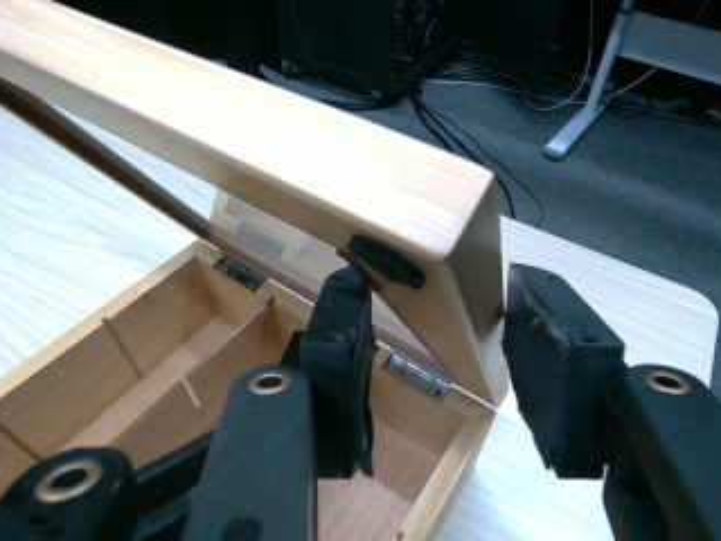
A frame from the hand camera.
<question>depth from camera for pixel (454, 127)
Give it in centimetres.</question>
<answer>178.4cm</answer>
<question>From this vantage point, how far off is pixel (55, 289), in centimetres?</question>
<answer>41.6cm</answer>
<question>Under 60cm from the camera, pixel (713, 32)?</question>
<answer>No</answer>
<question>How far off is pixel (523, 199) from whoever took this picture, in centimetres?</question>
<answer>149.5cm</answer>
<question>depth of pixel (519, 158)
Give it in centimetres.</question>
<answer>164.0cm</answer>
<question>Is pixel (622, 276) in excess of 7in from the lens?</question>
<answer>Yes</answer>
